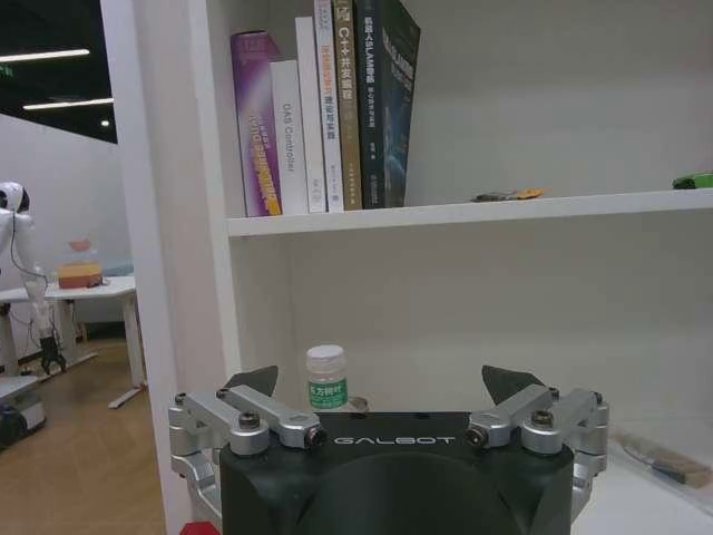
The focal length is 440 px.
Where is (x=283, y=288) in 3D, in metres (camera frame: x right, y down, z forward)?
(-0.109, 0.021, 0.657)

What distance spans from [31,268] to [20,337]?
147.8 cm

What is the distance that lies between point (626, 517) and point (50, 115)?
6.387 metres

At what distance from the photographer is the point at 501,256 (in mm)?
664

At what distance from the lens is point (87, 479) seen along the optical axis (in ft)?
6.520

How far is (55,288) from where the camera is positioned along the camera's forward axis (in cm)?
307.0

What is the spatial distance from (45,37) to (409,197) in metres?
5.852

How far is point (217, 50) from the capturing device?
1.462ft

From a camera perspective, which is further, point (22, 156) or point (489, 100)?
point (22, 156)

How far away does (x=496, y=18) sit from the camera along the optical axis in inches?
24.37

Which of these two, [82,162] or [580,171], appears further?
[82,162]

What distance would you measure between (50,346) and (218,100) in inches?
109.95

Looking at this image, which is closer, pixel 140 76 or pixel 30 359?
pixel 140 76

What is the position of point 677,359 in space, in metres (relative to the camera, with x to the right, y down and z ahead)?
(0.491, 0.130, 0.663)

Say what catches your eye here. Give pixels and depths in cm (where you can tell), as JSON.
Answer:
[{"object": "tiny green toy car", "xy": [693, 182]}, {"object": "green-labelled bottle", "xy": [325, 378], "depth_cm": 44.8}]

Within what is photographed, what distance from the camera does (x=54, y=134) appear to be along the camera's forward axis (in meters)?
4.102

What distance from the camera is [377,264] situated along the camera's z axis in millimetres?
682

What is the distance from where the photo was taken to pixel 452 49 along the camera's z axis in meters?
0.630
